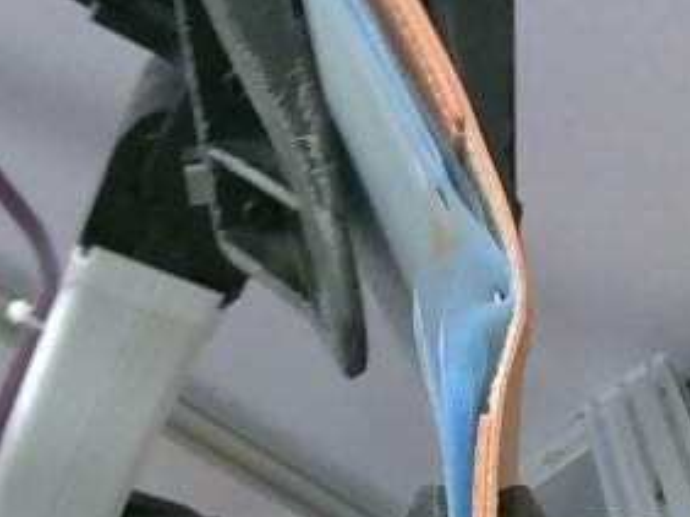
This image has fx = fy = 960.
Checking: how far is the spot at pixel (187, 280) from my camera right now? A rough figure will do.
The camera is 35 cm from the spot at pixel (187, 280).
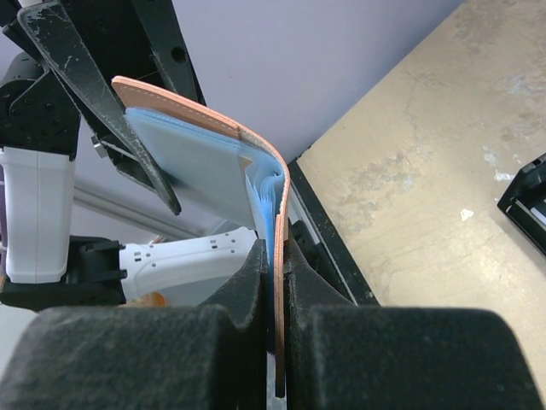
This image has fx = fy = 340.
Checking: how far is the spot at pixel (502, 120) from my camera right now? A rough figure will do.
The camera is 49 cm from the spot at pixel (502, 120).
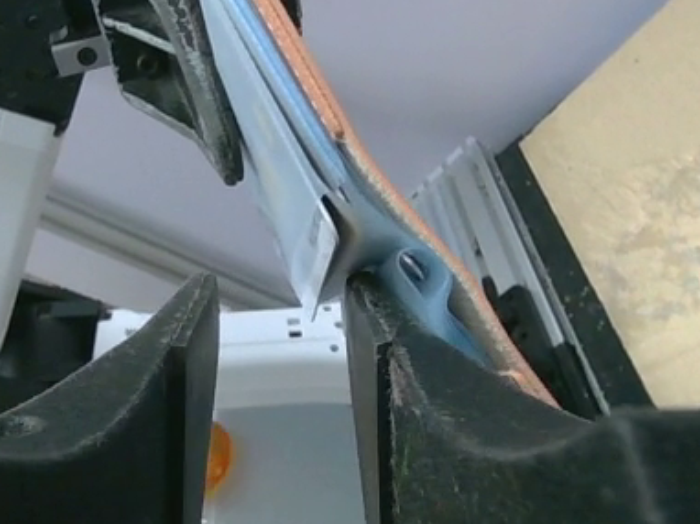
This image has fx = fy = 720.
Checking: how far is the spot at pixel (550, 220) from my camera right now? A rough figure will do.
The camera is 64 cm from the spot at pixel (550, 220).
